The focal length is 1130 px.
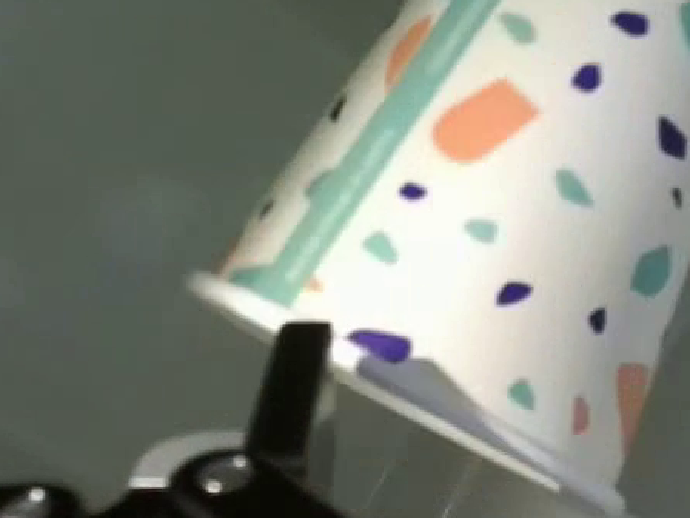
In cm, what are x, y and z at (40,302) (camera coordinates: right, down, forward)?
(-9.5, 1.4, 36.4)

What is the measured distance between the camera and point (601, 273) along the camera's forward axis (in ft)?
0.62

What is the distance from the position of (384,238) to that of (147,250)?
205mm

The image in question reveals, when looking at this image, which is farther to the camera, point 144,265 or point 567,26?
point 144,265

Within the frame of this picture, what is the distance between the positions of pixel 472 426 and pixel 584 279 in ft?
0.10

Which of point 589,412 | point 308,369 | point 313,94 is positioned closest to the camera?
point 308,369

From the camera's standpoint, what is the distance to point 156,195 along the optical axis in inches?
14.91

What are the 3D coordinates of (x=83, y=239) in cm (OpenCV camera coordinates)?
(-8.3, -0.6, 36.9)

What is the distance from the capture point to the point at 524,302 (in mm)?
183

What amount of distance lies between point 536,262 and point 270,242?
47 millimetres

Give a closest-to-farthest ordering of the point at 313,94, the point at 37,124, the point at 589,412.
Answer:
the point at 589,412 < the point at 37,124 < the point at 313,94

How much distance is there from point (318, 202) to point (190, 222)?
0.19 metres

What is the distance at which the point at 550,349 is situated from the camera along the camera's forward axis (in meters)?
0.18

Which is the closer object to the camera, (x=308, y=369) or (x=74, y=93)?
(x=308, y=369)

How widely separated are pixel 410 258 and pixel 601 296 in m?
0.03

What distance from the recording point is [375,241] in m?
0.19

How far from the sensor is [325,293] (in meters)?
0.18

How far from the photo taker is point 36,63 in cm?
35.8

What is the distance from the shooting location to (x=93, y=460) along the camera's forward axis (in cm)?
37.3

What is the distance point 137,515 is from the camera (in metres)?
0.12

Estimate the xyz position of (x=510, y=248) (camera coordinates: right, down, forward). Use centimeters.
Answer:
(2.7, -0.2, 18.4)

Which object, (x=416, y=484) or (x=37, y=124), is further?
(x=416, y=484)

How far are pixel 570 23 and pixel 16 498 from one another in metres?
0.13
